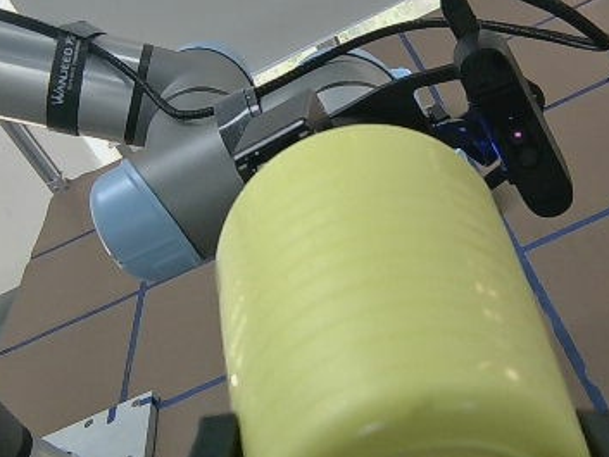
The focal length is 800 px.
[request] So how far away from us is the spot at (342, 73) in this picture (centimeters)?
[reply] 43.5 cm
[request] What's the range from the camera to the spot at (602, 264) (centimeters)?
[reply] 76.9 cm
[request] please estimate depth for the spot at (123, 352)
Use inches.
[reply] 40.8 in
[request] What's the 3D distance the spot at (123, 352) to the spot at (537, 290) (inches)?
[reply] 20.8 in
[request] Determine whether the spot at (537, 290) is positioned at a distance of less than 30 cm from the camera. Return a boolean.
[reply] false
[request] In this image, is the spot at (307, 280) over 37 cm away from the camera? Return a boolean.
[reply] false
